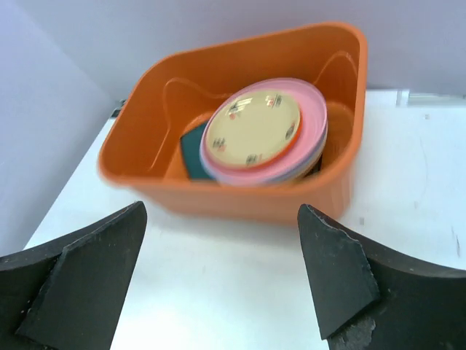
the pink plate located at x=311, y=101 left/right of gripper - Right.
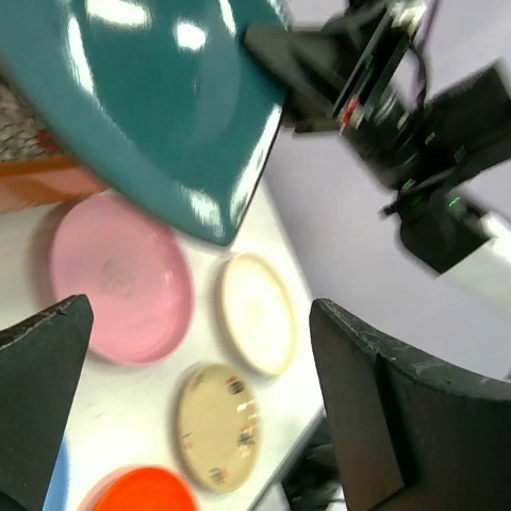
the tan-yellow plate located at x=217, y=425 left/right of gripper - Right.
